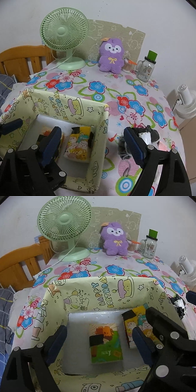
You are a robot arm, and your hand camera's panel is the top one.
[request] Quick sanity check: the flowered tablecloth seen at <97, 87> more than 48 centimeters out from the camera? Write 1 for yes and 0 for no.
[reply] 0
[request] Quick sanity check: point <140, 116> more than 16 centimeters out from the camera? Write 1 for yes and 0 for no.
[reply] 1
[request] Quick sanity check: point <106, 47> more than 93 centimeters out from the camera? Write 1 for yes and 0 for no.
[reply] 0
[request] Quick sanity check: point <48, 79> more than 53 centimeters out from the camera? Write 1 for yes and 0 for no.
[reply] 0
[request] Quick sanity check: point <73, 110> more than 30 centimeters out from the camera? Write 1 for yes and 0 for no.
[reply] 0
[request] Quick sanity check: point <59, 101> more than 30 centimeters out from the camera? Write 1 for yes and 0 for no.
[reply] 0
